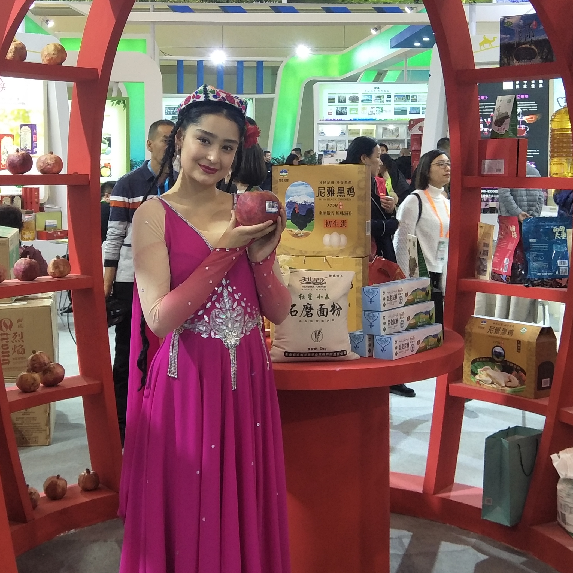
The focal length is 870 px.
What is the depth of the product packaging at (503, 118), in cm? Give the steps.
Edges: (503, 95), (503, 137)
Real span ≈ 17.1 cm
Span in pixels = 137 - 95 = 42 px
Depth = focal length × real span / span in pixels = 870 × 17.1 / 42 = 354.2 cm
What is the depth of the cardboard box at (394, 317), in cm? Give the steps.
Edges: (362, 324), (434, 313)
Real span ≈ 22.4 cm
Span in pixels = √((434 - 362)² + (324 - 313)²) = 73 px
Depth = focal length × real span / span in pixels = 870 × 22.4 / 73 = 267.0 cm
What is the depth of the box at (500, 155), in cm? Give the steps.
Edges: (478, 158), (526, 158)
Real span ≈ 20.1 cm
Span in pixels = 526 - 478 = 48 px
Depth = focal length × real span / span in pixels = 870 × 20.1 / 48 = 364.3 cm
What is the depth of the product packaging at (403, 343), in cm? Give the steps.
Edges: (373, 350), (442, 335)
Real span ≈ 21.8 cm
Span in pixels = √((442 - 373)² + (350 - 335)²) = 71 px
Depth = focal length × real span / span in pixels = 870 × 21.8 / 71 = 267.1 cm
